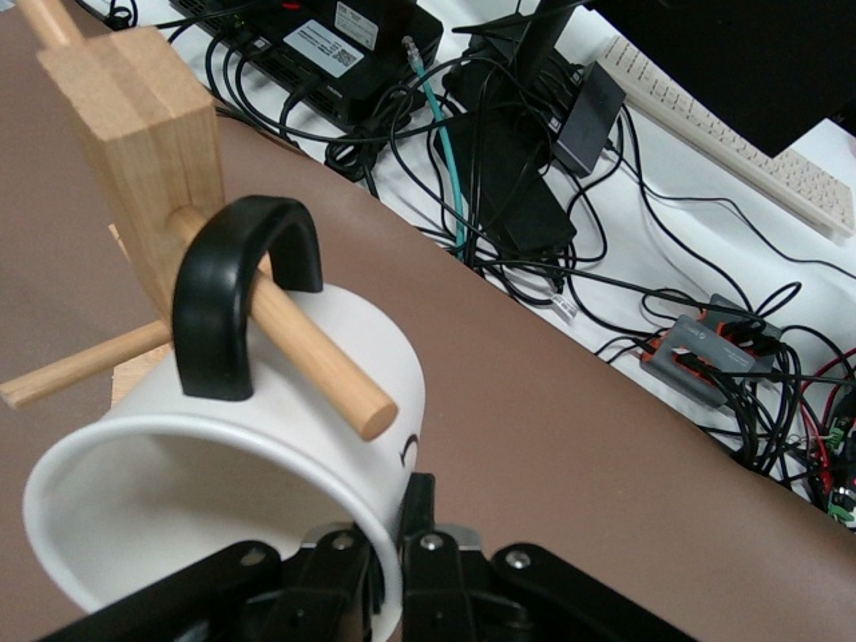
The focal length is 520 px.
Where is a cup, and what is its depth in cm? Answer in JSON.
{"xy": [177, 478], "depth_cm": 16.6}
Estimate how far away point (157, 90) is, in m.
0.107
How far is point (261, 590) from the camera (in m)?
0.108
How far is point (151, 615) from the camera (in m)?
0.095
